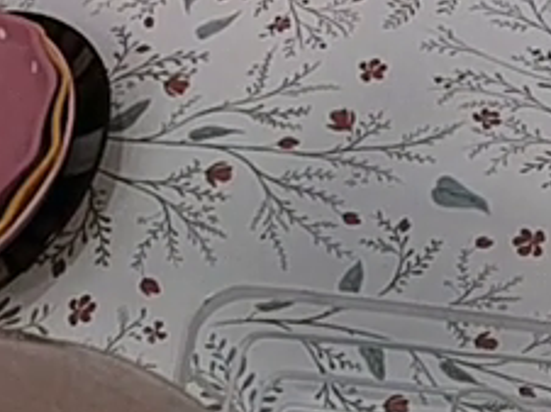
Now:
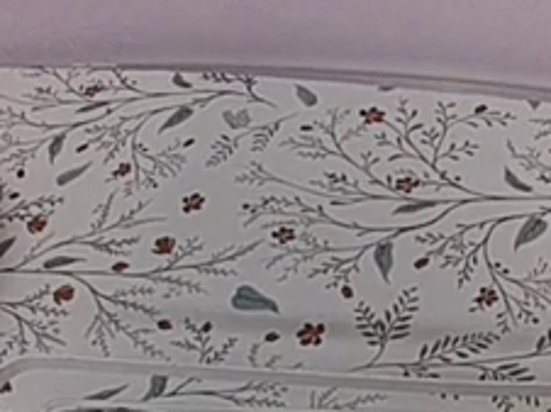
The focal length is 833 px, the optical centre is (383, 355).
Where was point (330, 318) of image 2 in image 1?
[550, 224]
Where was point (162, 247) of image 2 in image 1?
[339, 122]
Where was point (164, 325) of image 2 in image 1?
[351, 219]
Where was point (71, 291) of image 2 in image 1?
[229, 170]
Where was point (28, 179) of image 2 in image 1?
[159, 29]
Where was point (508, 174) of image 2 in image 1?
out of view
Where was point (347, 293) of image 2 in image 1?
out of view
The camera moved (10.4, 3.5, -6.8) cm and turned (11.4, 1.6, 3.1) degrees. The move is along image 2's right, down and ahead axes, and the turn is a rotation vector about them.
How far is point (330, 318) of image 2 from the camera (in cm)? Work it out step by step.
Same point in image 1: (550, 224)
Lens distortion: small
Corrected for the turn = (550, 224) rotated by (-11.4, -1.6, -3.1) degrees = (521, 383)
Disparity in x = 521 - 330 = 191 px
Pixels from centre = 521 - 383 = 138 px
Depth = (focal length × move right - pixels from centre × move ahead) / disparity = (833 × 10.4 - 138 × (-6.8)) / 191 = (8663.2 - (-938.4)) / 191 = 9601.6 / 191 = 50.3 cm
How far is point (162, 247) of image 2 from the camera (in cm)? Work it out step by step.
Same point in image 1: (339, 122)
Lens distortion: too large to triangulate
Depth ≈ 53.4 cm
